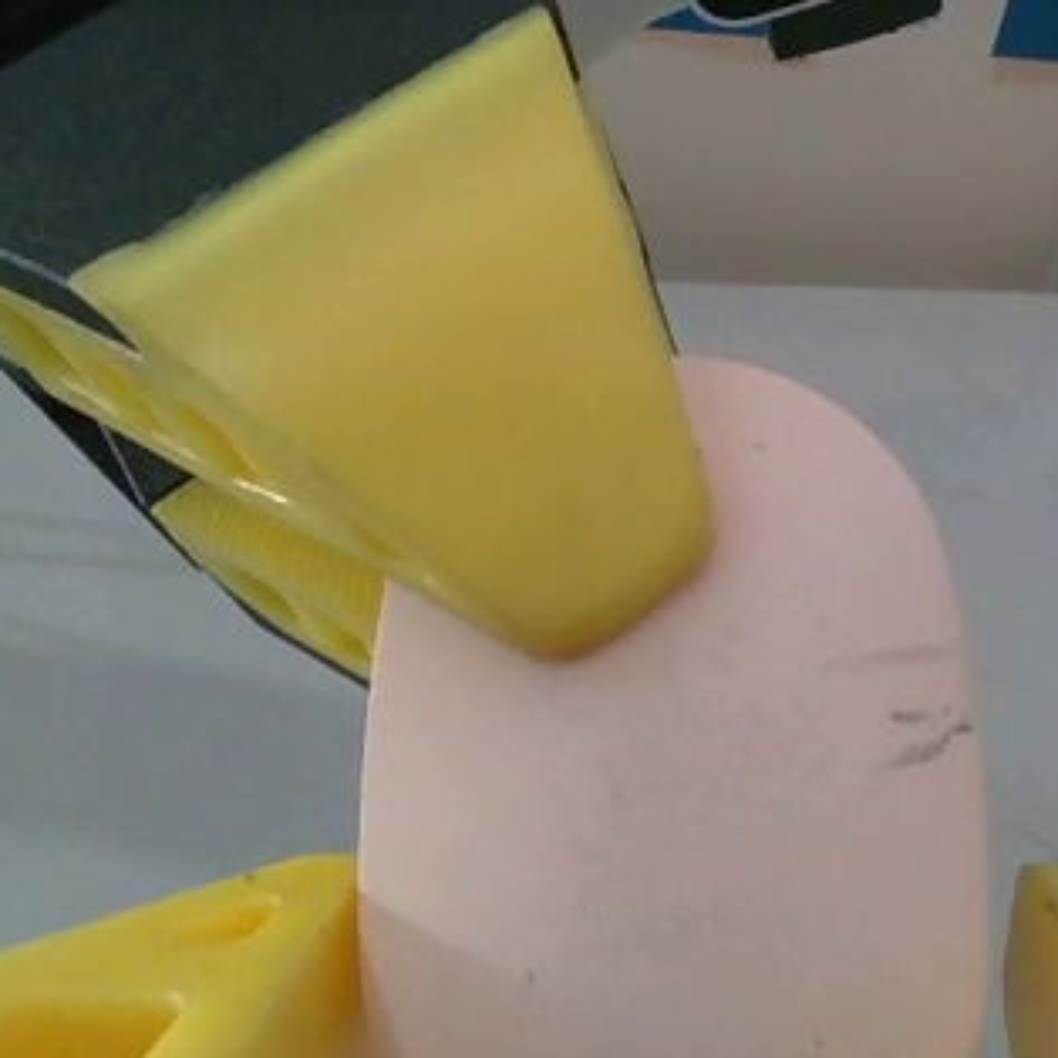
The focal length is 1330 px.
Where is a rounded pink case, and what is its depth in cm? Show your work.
Position in the image: (678, 867)
Opposite edges: (365, 808), (982, 808)
Apparent span = 982 - 365 = 617 px
True span ≈ 3.8 cm
Distance from the camera = focal length × true span / apparent span = 1330 × 3.8 / 617 = 8.2 cm
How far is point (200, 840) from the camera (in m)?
0.409
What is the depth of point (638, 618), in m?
0.084
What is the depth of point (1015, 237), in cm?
89.0
